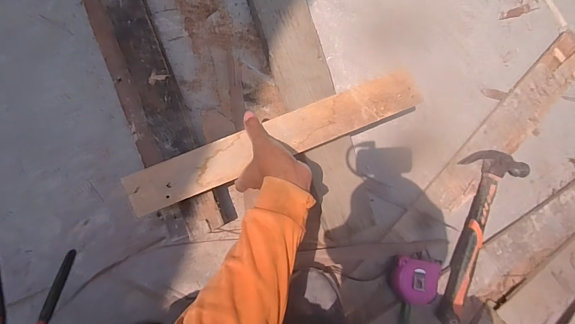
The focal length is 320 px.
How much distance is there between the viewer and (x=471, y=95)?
2.010ft

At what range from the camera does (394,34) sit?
0.59 m

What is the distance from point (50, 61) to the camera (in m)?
0.52

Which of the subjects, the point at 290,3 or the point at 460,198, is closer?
the point at 290,3

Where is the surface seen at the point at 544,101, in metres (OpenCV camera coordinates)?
(0.498, -0.117, 0.619)

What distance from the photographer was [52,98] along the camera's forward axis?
0.52m

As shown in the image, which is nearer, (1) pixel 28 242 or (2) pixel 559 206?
(1) pixel 28 242

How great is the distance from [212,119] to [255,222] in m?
0.25

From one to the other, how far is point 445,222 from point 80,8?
749 mm

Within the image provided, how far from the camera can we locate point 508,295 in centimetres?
61.9

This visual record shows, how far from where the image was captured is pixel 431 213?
1.958 ft

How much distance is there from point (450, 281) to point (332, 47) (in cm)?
47.4

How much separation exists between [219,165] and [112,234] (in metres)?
0.24

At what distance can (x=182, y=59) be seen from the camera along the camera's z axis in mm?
545

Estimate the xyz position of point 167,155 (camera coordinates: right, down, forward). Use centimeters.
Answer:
(-18.7, -1.1, 49.1)

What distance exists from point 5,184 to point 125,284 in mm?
253

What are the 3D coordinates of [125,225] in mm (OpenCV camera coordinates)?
(-276, 107, 538)

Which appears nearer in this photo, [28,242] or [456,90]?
[28,242]

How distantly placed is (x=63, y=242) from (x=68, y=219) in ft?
0.12

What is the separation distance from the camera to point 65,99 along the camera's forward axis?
1.716 feet

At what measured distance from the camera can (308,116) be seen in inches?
19.10
